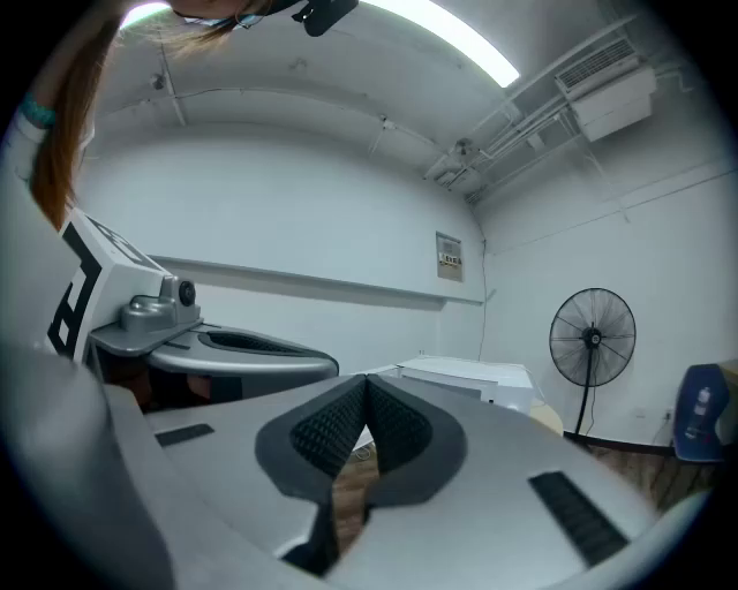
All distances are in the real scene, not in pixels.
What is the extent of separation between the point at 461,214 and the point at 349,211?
5.293 feet

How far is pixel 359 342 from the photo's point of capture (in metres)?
1.510

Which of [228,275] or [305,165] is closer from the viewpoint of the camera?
[228,275]

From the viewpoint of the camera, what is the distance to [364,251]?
1.497 meters

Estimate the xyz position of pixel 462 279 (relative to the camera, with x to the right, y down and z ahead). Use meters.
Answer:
(1.128, -0.133, 1.954)

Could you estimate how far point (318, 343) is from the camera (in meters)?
1.381

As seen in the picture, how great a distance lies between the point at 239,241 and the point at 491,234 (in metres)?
2.850

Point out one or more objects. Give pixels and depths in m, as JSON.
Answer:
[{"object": "microwave", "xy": [468, 373], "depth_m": 0.481}]

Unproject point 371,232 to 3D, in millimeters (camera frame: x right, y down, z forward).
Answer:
(21, -536, 1552)

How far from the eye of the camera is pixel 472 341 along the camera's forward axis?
1900mm

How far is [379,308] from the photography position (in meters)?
1.634

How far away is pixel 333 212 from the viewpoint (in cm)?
143.7

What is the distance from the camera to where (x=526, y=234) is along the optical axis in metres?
1.583

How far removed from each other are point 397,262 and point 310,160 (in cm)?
131.3

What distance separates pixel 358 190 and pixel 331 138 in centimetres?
76.6

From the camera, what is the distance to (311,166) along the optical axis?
1415mm

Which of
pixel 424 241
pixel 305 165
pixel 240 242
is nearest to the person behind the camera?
pixel 240 242

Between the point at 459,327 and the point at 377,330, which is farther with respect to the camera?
the point at 459,327
